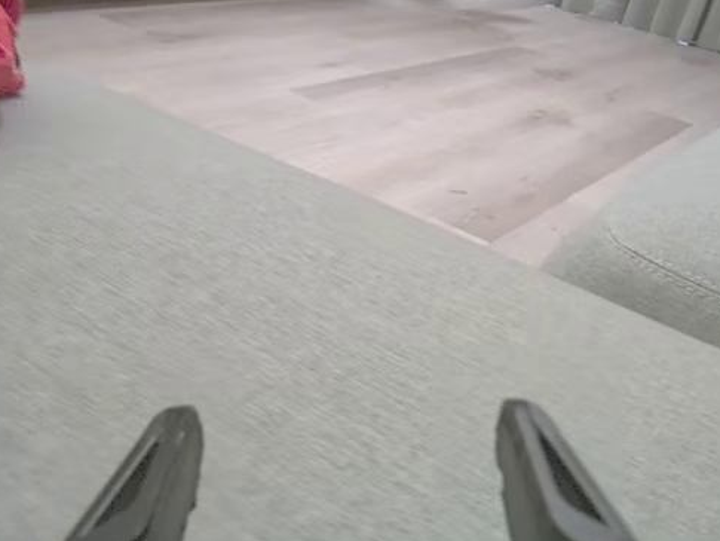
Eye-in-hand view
Out of point (388, 11) and point (648, 91), which one is the farther away? -> point (388, 11)
Out of point (624, 73) and point (536, 436), which one is the farther away? -> point (624, 73)
Out of point (487, 20) and point (364, 326), which one is the farther away? -> point (487, 20)
